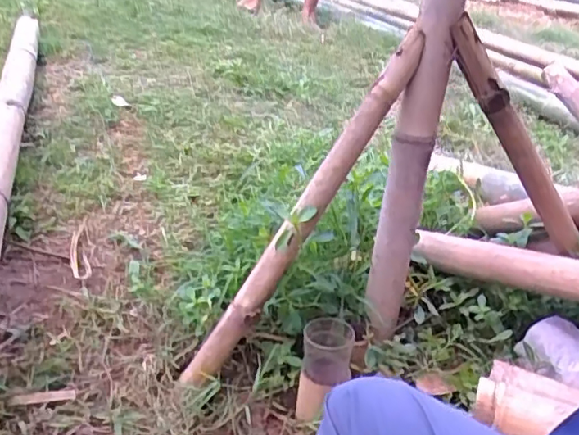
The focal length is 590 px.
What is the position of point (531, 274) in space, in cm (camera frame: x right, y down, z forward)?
(36.1, 8.4, 87.2)

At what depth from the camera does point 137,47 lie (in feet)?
6.274

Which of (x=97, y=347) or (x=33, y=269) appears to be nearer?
(x=97, y=347)

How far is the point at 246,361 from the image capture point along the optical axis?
0.883 meters

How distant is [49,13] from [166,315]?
178.5 cm

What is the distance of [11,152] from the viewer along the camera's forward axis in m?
1.125

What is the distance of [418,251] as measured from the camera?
3.166 feet

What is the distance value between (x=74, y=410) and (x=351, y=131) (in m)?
0.507

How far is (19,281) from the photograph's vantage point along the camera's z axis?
0.918 m

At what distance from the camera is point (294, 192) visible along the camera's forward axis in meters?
1.162

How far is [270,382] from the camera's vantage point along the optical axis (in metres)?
0.835

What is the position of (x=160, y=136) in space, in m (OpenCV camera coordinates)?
(-0.295, -0.185, 1.346)

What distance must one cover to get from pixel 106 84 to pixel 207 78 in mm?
279

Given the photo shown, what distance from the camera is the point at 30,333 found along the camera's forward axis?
844mm

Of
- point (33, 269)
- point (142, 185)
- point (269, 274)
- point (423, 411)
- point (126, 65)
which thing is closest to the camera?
point (423, 411)

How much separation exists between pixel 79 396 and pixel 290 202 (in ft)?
1.705

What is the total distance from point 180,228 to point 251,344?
0.869 ft

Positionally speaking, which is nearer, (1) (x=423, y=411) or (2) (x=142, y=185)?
(1) (x=423, y=411)

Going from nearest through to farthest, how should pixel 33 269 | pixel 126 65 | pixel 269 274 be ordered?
pixel 269 274 < pixel 33 269 < pixel 126 65

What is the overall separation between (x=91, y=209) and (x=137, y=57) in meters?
0.886

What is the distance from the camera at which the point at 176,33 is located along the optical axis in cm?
209.8

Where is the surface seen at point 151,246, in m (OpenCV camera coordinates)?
(-0.231, 0.048, 0.993)

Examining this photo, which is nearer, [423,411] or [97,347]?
[423,411]
